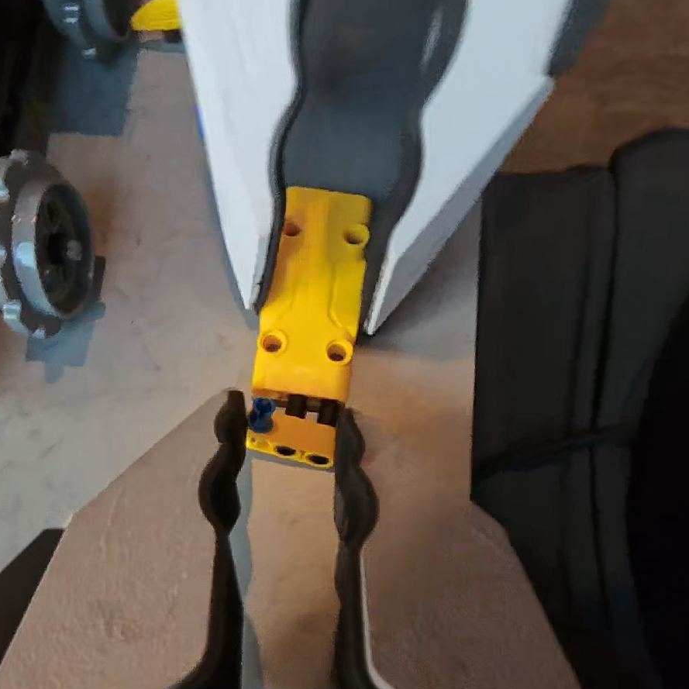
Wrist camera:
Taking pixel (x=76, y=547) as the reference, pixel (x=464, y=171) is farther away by 56 millimetres.
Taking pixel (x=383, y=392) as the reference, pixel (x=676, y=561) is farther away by 65 millimetres.
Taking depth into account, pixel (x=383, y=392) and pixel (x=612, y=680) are 97 millimetres apart.
